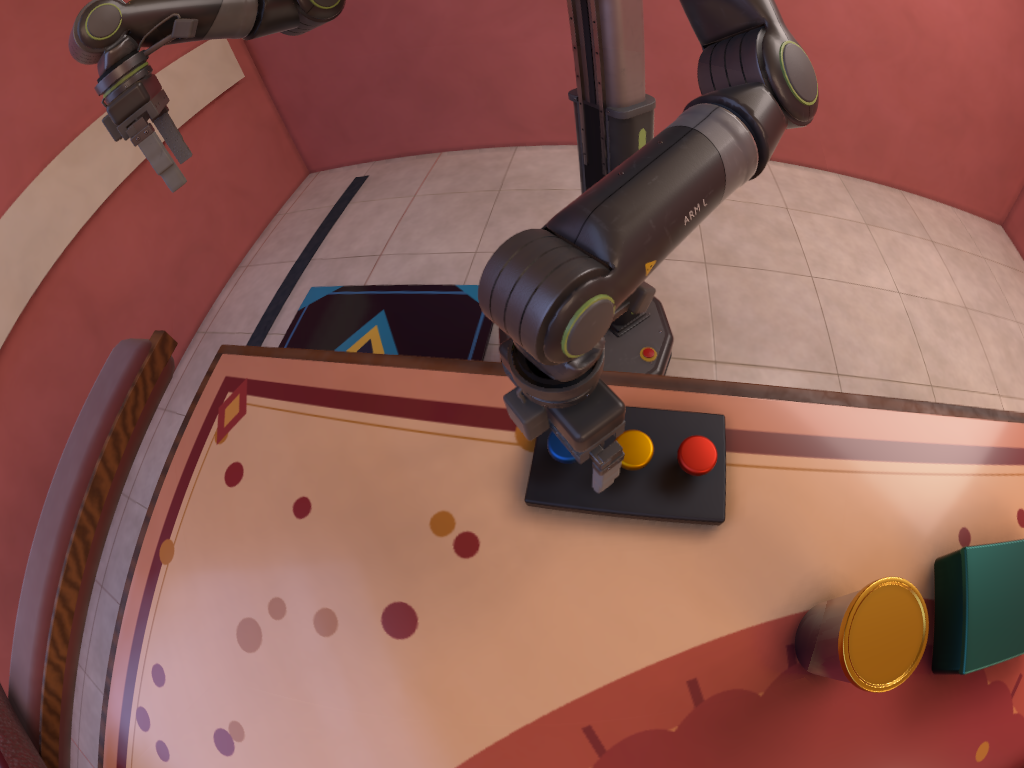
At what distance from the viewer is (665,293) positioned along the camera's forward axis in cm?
158.5

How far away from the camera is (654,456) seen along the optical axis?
455mm

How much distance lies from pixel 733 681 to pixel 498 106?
2638mm

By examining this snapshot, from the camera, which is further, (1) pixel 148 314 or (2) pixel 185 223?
(2) pixel 185 223

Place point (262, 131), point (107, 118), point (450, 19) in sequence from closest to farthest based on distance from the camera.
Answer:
point (107, 118)
point (450, 19)
point (262, 131)

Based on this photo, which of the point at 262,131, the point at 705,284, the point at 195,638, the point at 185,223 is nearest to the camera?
the point at 195,638

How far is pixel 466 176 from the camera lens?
225.6cm

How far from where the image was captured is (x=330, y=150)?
2548 mm

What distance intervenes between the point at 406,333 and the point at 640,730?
1.554m

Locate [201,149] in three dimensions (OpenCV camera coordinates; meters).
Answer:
(-1.775, -1.341, 1.777)

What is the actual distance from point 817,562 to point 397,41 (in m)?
2.732

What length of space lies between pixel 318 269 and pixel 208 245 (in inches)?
31.19

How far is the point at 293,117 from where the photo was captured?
2.310 metres

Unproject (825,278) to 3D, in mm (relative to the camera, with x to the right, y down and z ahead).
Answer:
(1360, -458, 1503)

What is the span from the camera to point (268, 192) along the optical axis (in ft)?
7.845

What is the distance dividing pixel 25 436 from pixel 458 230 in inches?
90.74

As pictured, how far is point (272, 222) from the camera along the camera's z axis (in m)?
2.458

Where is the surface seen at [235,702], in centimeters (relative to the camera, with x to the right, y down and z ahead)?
(-35.9, 41.4, 37.4)

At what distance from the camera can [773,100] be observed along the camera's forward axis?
0.237m

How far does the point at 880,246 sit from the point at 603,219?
2314mm

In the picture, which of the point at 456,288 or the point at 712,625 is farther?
the point at 456,288

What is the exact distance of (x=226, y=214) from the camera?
2089 millimetres

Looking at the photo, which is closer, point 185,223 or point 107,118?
point 107,118
